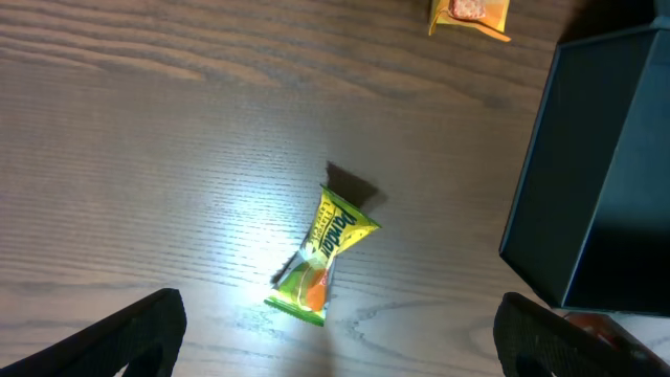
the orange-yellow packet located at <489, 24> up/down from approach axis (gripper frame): up 72 mm
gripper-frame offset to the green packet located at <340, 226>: right 3 mm, then down 67 mm, then forward 149 mm
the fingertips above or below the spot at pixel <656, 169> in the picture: below
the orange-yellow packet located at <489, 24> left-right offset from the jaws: right 105 mm
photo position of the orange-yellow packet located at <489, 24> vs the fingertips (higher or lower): higher
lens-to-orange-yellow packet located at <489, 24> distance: 232 mm
